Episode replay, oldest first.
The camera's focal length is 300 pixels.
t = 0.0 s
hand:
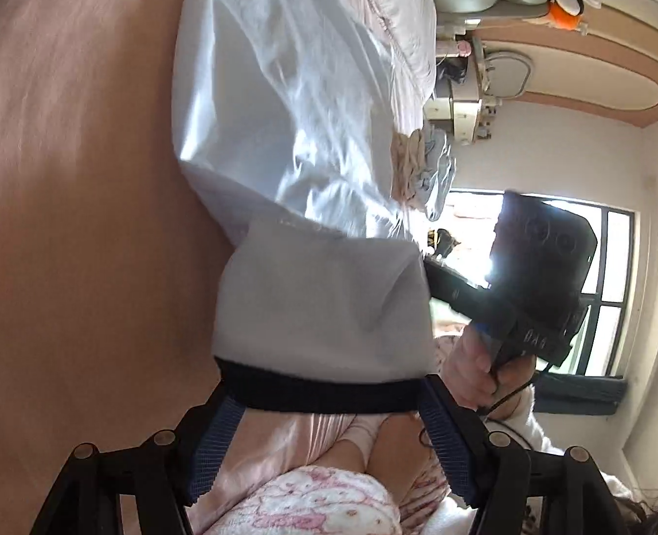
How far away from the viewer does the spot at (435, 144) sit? 0.493 meters
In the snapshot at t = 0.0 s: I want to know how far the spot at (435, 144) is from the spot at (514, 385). 0.436 meters
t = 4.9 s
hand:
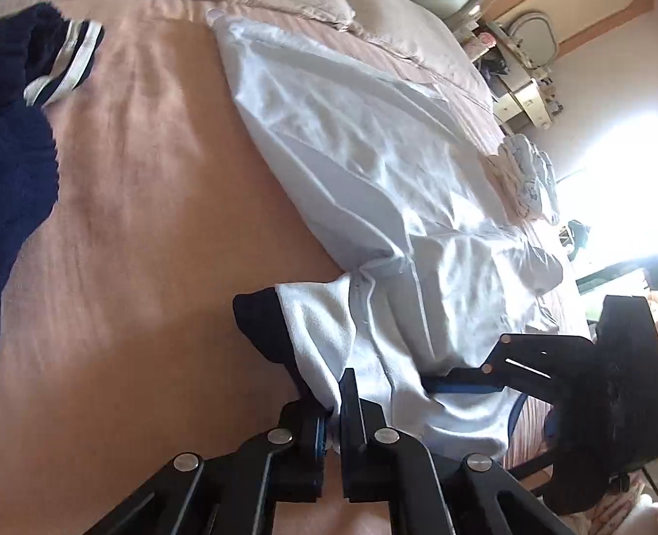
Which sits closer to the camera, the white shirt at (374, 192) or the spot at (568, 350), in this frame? the spot at (568, 350)
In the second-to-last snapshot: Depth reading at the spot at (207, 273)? 0.159 meters
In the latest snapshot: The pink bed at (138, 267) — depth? 0.129 meters
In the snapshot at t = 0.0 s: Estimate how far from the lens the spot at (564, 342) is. 0.159 meters
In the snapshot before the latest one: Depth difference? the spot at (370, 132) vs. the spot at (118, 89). 0.240 meters
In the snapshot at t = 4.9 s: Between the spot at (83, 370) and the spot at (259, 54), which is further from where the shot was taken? the spot at (259, 54)
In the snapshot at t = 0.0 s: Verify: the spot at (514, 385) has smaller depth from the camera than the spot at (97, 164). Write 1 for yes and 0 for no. 0
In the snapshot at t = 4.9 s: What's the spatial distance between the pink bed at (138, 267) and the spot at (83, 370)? 0.058 meters
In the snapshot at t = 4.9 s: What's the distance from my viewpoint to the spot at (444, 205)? 0.289 meters
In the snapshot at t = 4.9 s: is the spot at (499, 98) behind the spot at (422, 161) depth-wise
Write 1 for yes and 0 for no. 1
